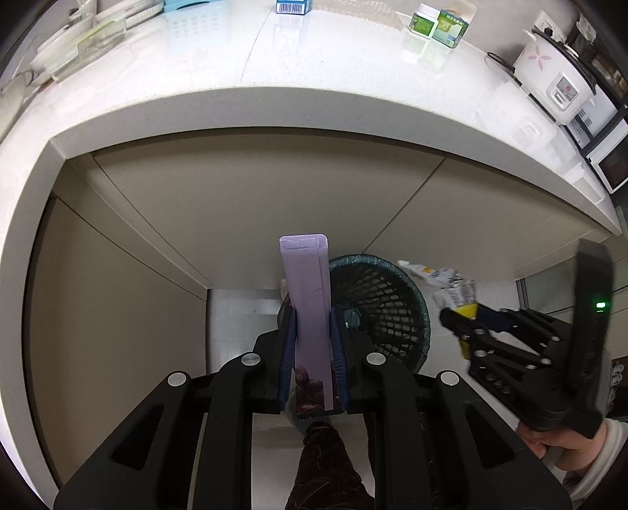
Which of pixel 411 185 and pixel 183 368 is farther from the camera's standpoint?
pixel 183 368

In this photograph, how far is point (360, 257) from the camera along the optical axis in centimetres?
44.8

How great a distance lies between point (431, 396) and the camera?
63 mm

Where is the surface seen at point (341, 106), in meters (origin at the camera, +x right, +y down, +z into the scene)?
(0.021, -0.108, 0.148)

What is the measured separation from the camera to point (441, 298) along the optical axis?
0.197m

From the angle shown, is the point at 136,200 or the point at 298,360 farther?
the point at 136,200

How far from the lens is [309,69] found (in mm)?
143

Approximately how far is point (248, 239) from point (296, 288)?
30.2 centimetres

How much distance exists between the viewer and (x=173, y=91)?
122 mm

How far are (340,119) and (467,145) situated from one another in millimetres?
124

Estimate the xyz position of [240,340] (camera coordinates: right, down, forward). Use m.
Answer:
(-0.260, 0.303, 0.821)

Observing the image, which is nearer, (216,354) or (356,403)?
(356,403)

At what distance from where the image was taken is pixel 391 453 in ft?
0.133

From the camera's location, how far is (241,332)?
83.2 cm

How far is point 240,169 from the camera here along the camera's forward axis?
237 millimetres

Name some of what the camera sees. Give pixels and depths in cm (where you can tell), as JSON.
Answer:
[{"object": "blue-and-white carton", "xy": [292, 5]}, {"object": "green-and-white box", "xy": [451, 28]}, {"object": "green label", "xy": [423, 21]}, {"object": "long white stone counter", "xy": [165, 90], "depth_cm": 12.2}, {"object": "dark patterned trouser leg", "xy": [325, 462], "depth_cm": 45.3}, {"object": "long flat lilac sachet", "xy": [306, 283], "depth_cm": 13.0}]

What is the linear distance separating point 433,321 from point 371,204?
0.879 metres

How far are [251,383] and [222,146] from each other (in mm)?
206
